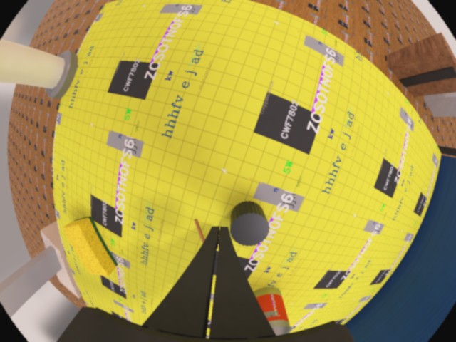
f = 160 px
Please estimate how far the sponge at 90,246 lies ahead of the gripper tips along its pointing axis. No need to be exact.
0.01 m
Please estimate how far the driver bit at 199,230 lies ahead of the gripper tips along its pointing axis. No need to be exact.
0.04 m
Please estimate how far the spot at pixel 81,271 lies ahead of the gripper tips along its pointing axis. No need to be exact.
0.05 m
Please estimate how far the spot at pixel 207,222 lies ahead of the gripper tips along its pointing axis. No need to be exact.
0.04 m
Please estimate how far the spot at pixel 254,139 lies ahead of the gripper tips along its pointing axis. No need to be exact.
0.04 m
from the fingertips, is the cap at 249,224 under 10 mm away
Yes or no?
no
